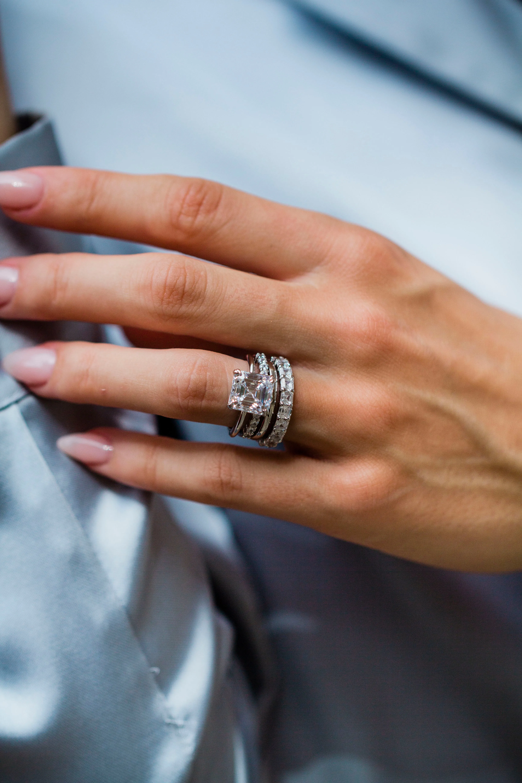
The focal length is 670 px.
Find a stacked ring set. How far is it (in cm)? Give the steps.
Position in the image: (263, 399)
Opposite edges: (259, 444), (264, 354)
Span in the image = √((264 - 259)² + (444 - 354)²) = 90 px
True span ≈ 2.0 cm
Distance from the camera = focal length · true span / span in the image = 670 · 2.0 / 90 = 14.9 cm
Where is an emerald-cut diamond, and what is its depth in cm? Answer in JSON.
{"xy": [251, 392], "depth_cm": 14.6}
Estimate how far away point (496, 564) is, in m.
0.179
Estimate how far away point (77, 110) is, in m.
0.211
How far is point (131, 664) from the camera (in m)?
0.146
